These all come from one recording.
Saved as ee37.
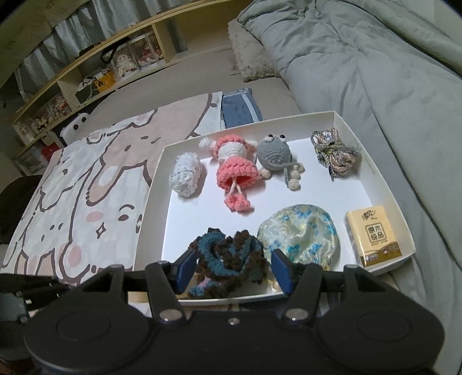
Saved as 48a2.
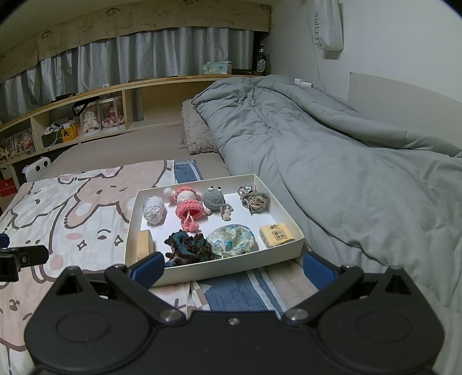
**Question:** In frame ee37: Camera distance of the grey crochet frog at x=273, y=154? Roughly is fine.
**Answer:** The grey crochet frog at x=273, y=154 sits 30 cm from the camera.

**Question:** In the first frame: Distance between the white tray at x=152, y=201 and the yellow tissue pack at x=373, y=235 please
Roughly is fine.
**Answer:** The distance separating the white tray at x=152, y=201 and the yellow tissue pack at x=373, y=235 is roughly 30 cm.

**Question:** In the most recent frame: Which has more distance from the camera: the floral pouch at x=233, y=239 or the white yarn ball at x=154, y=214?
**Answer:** Of the white yarn ball at x=154, y=214 and the floral pouch at x=233, y=239, the one farther from the camera is the white yarn ball.

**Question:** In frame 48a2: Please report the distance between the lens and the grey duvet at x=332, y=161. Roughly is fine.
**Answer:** The distance from the camera to the grey duvet at x=332, y=161 comes out to 44 cm.

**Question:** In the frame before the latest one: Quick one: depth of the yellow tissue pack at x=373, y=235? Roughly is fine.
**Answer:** Relative to the camera, the yellow tissue pack at x=373, y=235 sits at a depth of 20 cm.

